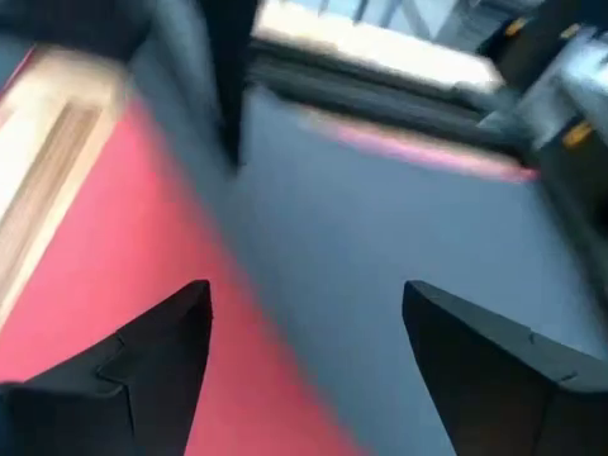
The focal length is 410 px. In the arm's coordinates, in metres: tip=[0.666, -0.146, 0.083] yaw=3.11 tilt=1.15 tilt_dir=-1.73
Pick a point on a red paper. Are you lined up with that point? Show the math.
Red paper: pixel (126, 217)
Spot straight below the gripper: (246, 408)
Offset right in the image ≈ -0.068 m
Offset up in the image ≈ 0.087 m
Image right, in the arm's axes = (cos(yaw), sin(yaw)) = (cos(3.11), sin(3.11)) = (-1.000, 0.032)
Image up, in the arm's axes = (-sin(yaw), cos(yaw)) = (-0.032, -1.000)
Move = offset right × image right + offset up × image up = -0.068 × (-1.000, 0.032) + 0.087 × (-0.032, -1.000) = (0.065, -0.089) m
Target = tip + move = (0.666, -0.146) + (0.065, -0.089) = (0.731, -0.235) m
Length of the move = √(0.065² + (-0.089)²) = 0.110 m
Lined up (within 0.02 m)? 0.110 ≥ 0.02, so no
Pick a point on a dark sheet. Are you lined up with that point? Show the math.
Dark sheet: pixel (404, 228)
Spot straight below the gripper: (246, 408)
Offset right in the image ≈ 0.093 m
Offset up in the image ≈ 0.116 m
Image right, in the arm's axes = (cos(yaw), sin(yaw)) = (cos(3.11), sin(3.11)) = (-1.000, 0.032)
Image up, in the arm's axes = (-sin(yaw), cos(yaw)) = (-0.032, -1.000)
Move = offset right × image right + offset up × image up = 0.093 × (-1.000, 0.032) + 0.116 × (-0.032, -1.000) = (-0.097, -0.113) m
Target = tip + move = (0.666, -0.146) + (-0.097, -0.113) = (0.569, -0.259) m
Length of the move = √((-0.097)² + (-0.113)²) = 0.149 m
Lined up (within 0.02 m)? 0.149 ≥ 0.02, so no
